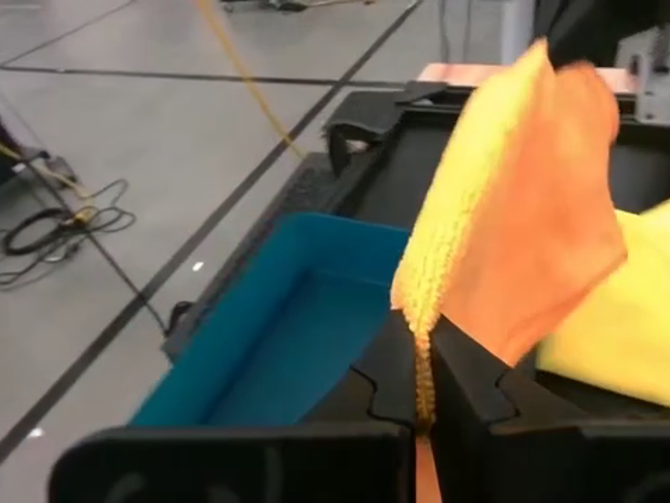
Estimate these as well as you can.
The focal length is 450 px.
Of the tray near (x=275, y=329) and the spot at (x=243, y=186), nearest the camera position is the tray near (x=275, y=329).
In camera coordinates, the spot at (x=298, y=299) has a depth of 413 mm.
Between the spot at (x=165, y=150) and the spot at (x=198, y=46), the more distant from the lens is the spot at (x=198, y=46).
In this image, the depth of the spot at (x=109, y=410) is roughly 1535 mm.
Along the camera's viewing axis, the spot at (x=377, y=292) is 396 mm out.
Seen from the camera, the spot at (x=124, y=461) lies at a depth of 37 mm.
